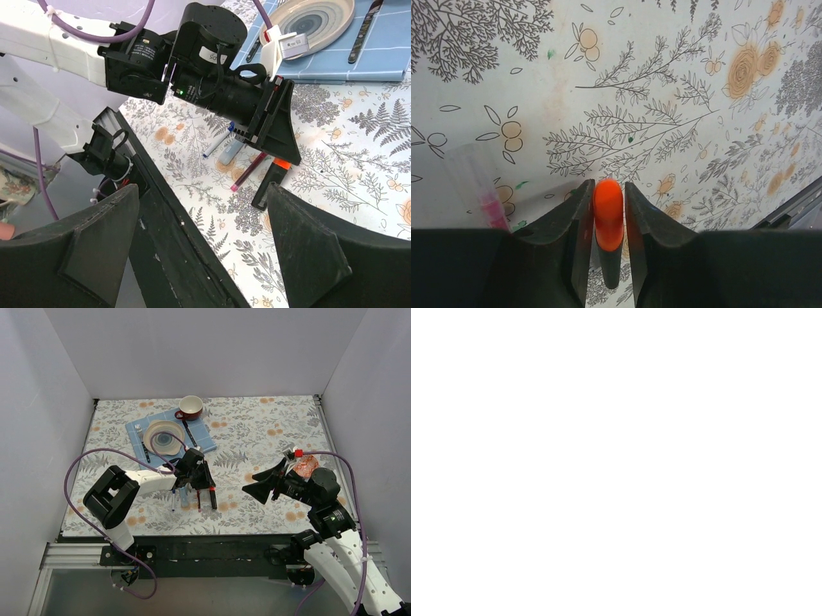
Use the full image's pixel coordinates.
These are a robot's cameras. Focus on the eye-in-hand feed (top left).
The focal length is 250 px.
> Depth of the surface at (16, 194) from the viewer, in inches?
about 30.2 inches
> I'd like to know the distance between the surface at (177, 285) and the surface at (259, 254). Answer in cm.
about 14.5 centimetres
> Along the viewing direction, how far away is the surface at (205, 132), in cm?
about 53.7 centimetres
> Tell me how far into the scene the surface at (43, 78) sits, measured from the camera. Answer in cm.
about 68.5 centimetres
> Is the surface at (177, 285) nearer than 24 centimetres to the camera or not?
no
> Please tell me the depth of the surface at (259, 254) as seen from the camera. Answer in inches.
about 14.2 inches
